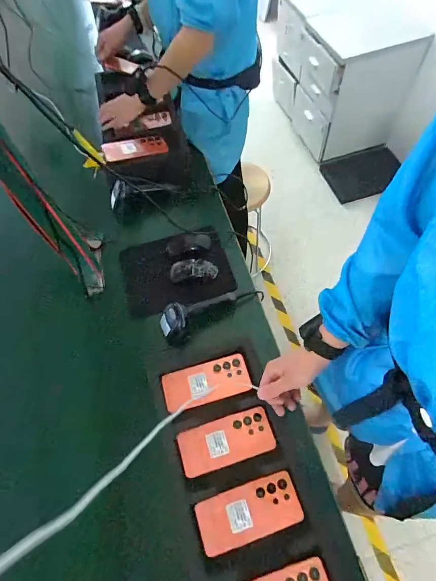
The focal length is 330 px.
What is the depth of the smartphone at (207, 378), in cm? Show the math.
Opposite edges: (163, 396), (248, 371)
Physical size across the line of sight ~ 17.8 cm
Size in the image = sqrt((248 - 163)**2 + (396 - 371)**2) = 89 px
Depth = focal length * physical size / size in the image = 330 * 17.8 / 89 = 66.0 cm
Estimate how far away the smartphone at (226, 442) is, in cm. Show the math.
Opposite edges: (180, 458), (270, 425)
Physical size across the line of sight ~ 17.7 cm
Size in the image = sqrt((270 - 180)**2 + (458 - 425)**2) = 96 px
Depth = focal length * physical size / size in the image = 330 * 17.7 / 96 = 60.8 cm
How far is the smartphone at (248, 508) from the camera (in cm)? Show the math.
Opposite edges: (199, 532), (297, 494)
Physical size across the line of sight ~ 17.8 cm
Size in the image = sqrt((297 - 199)**2 + (532 - 494)**2) = 105 px
Depth = focal length * physical size / size in the image = 330 * 17.8 / 105 = 55.9 cm
